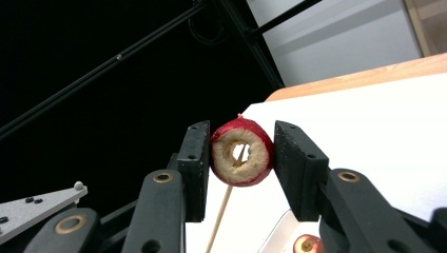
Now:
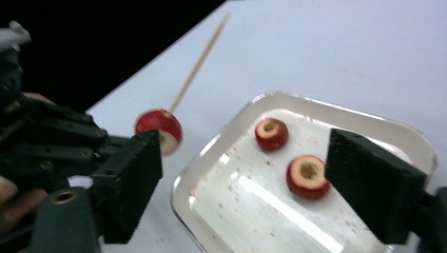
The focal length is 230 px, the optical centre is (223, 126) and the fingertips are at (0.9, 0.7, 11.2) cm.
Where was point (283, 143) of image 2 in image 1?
out of view
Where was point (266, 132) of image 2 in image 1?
[305, 251]
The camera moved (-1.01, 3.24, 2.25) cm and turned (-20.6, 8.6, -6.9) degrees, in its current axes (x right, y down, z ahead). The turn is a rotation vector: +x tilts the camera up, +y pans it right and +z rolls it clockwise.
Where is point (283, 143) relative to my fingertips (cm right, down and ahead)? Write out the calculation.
Match in image 1: out of view, so can't triangulate
Depth by eye ≈ 19.7 cm
Right of the camera = (x - centre x) × depth / focal length = (283 - 223) × 19.7 / 230 = 5.1 cm
Down from the camera = (y - centre y) × depth / focal length = (143 - 126) × 19.7 / 230 = 1.5 cm
From the fingertips = (right, down, depth) - fingertips = (5.1, 1.5, 19.7) - (0.9, 0.7, 11.2) = (4.2, 0.8, 8.5) cm
Between the fingers? no
